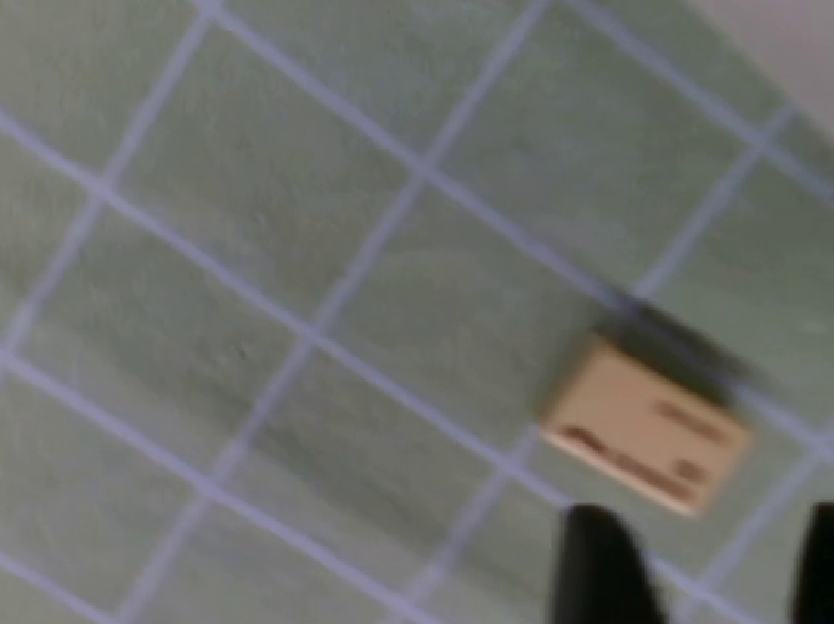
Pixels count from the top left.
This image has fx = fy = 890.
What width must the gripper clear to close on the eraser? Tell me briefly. Approximately 2.3 cm.
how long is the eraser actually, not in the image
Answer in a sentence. It's 3.9 cm long.
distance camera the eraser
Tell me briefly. Roughly 18.4 cm.
